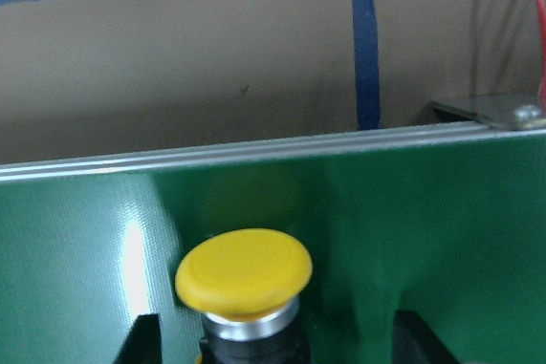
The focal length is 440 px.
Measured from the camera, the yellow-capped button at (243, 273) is 12.7 cm away.
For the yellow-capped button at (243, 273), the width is 4.0 cm.
